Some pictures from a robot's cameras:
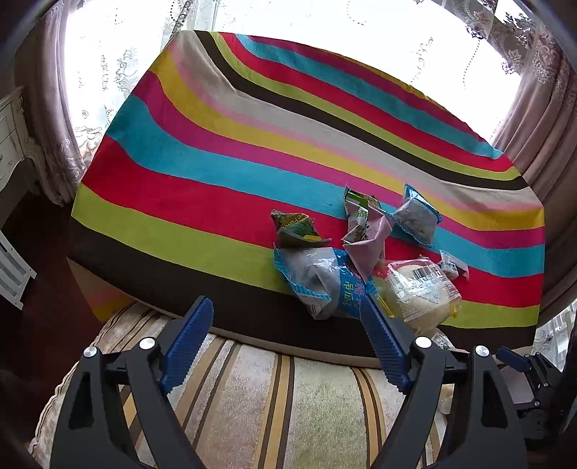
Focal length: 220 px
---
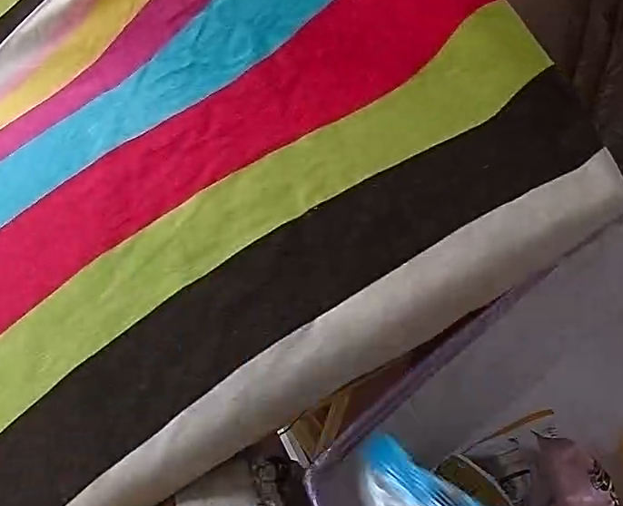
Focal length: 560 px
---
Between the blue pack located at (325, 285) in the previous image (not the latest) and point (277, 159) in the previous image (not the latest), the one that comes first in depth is the blue pack located at (325, 285) in the previous image (not the latest).
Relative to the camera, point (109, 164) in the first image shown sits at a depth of 19.9 centimeters.
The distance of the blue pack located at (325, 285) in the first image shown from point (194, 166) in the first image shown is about 22.4 centimeters.
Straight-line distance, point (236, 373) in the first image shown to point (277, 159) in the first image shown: 27.4 centimeters.
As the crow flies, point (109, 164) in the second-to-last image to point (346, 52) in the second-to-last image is 60.8 centimeters.
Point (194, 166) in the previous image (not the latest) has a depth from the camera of 26.2 centimeters.
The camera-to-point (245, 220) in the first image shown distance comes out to 23.0 centimeters.
